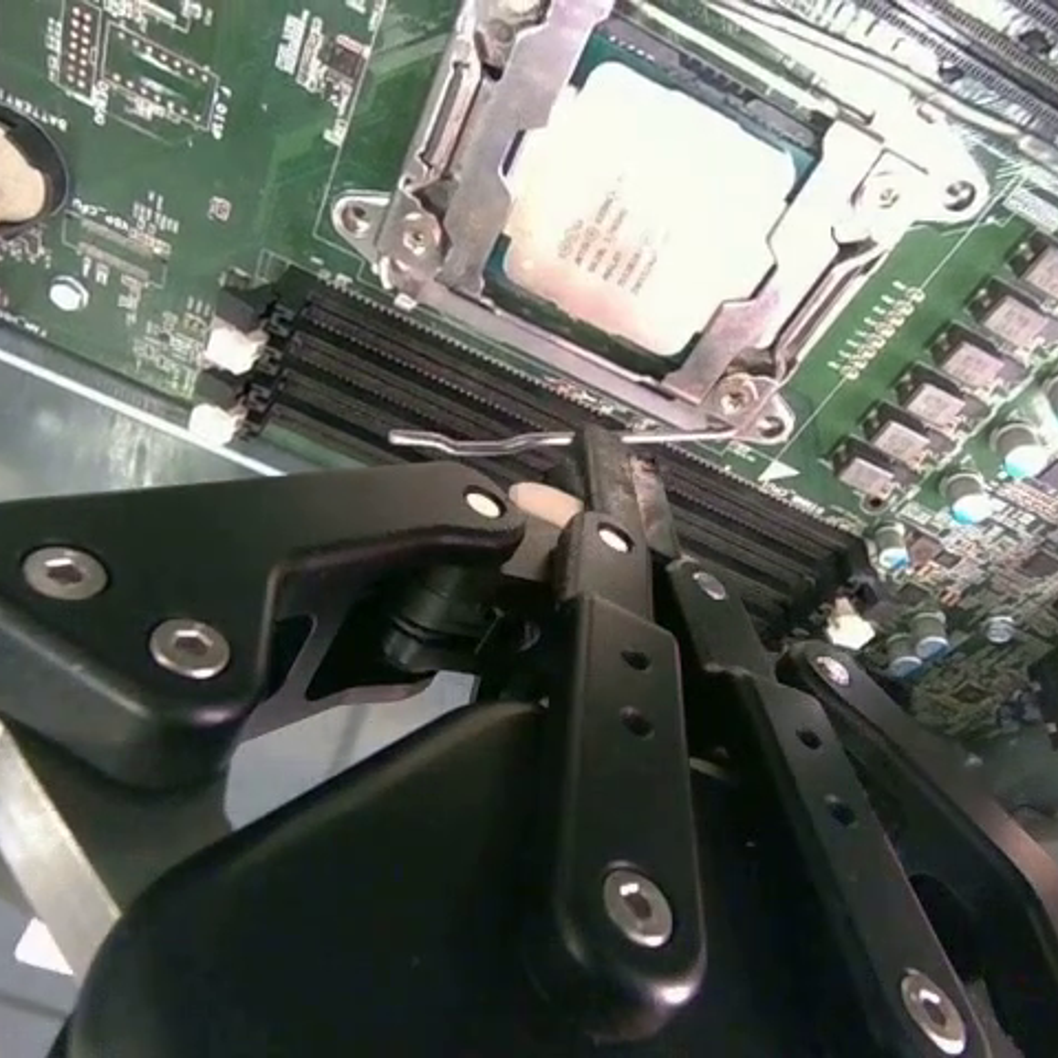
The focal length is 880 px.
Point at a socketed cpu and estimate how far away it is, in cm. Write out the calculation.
Location: (657, 203)
Edge pixels: (514, 153), (764, 280)
Size in the image = sqrt((764 - 514)**2 + (280 - 153)**2) = 280 px
True size ~ 5.0 cm
Distance from the camera = focal length * true size / size in the image = 880 * 5.0 / 280 = 15.7 cm
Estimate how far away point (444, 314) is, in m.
0.18
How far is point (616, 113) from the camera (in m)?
0.14
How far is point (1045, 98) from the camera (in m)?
0.14
